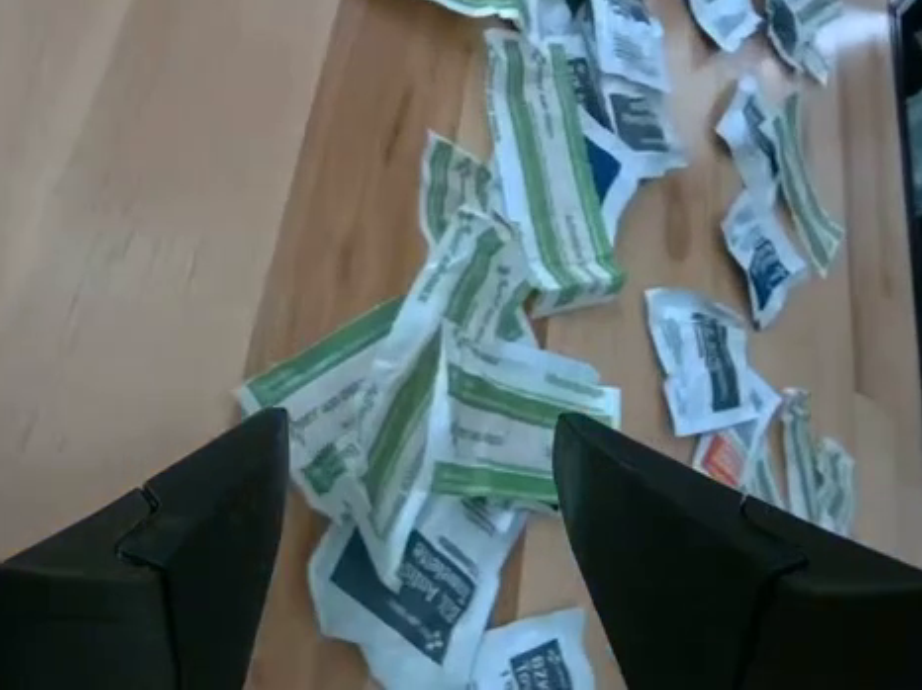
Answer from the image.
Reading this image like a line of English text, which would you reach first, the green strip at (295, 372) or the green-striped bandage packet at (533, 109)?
the green strip
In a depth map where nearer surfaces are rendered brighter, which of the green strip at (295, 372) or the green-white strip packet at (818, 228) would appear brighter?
the green strip
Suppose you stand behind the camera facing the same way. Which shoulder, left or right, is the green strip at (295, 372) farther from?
right
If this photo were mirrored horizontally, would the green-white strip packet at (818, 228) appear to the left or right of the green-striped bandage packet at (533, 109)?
left
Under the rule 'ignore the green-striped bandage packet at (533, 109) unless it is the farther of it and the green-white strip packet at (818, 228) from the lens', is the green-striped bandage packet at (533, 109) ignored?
yes
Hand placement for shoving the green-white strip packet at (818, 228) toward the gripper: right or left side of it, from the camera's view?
right
